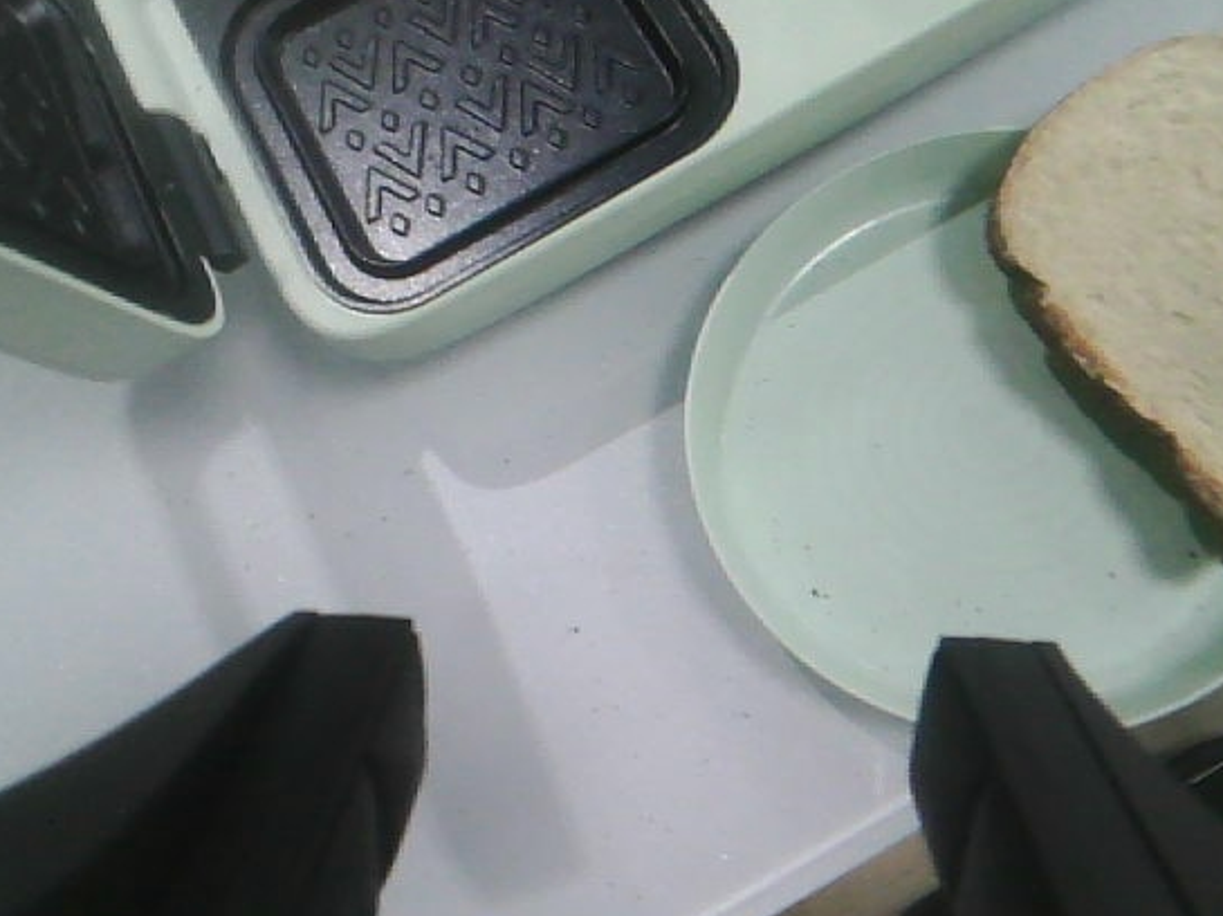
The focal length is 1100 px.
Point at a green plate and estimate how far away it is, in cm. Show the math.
Pixel: (905, 486)
Opposite edges: (772, 225), (1153, 716)
Span in the image = sqrt((1153 - 772)**2 + (716 - 225)**2) = 621 px
Physical span ~ 17.8 cm
Distance from the camera = focal length * physical span / span in the image = 1100 * 17.8 / 621 = 31.5 cm
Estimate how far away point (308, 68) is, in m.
0.336
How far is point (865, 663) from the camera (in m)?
0.319
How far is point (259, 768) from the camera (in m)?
0.088
